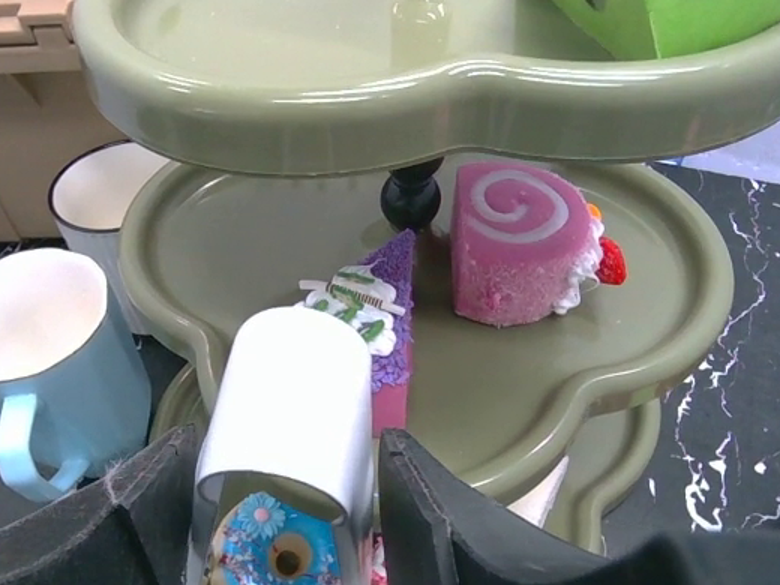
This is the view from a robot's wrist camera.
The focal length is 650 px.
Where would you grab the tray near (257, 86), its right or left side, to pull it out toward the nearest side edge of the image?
left
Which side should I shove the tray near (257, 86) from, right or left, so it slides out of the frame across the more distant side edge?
left
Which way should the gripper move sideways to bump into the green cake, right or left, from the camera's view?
right
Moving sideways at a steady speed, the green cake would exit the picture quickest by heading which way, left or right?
right
